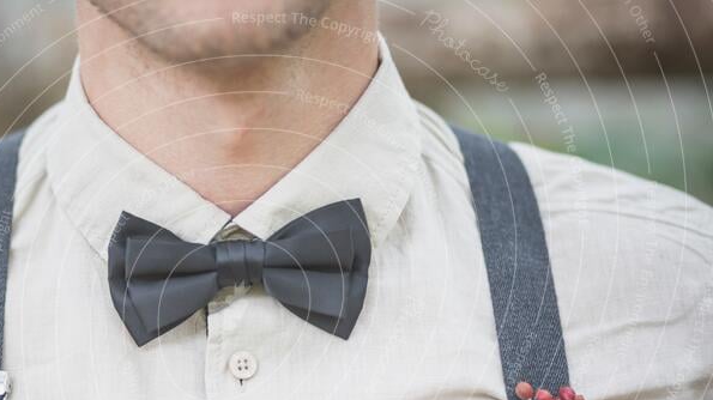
- real length of the shirt collar in cm?
= 16.8
- Work out how far the suspender strap at column 526, row 351 is from the shirt collar at column 191, row 217. Answer in cm.
= 16.0
- The black bow tie — real length in cm?
= 11.5
